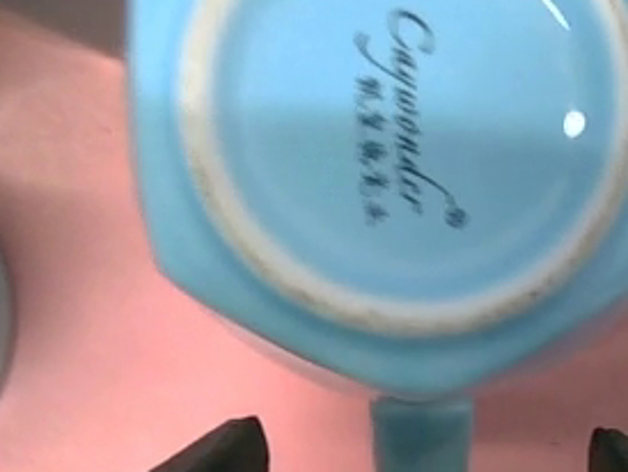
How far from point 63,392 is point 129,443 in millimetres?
19

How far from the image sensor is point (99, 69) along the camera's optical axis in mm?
209

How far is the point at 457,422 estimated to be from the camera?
0.124m

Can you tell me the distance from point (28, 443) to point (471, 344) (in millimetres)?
152

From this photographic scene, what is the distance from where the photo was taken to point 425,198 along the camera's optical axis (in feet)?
0.308

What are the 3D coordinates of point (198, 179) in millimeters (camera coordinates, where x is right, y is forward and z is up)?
(-11, 95, 5)

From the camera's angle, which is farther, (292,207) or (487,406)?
(487,406)

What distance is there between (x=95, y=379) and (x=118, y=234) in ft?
0.111

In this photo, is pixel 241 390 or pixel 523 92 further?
pixel 241 390

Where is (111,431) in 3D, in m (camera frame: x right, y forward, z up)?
(-0.046, 0.214, -0.046)

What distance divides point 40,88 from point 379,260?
13.8 cm

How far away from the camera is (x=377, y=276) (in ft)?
0.310

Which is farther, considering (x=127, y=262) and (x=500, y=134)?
(x=127, y=262)

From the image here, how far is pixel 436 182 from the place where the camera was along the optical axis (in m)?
0.094

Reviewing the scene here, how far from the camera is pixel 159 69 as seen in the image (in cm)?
9.6

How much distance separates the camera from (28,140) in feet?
0.695

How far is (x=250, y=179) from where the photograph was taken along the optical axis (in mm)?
95

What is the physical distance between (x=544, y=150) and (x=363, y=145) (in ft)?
0.061

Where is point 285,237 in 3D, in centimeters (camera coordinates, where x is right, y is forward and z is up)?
(-0.3, 9.5, 0.0)

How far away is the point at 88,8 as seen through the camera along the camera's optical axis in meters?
0.155

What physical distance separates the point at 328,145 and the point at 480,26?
0.019 m
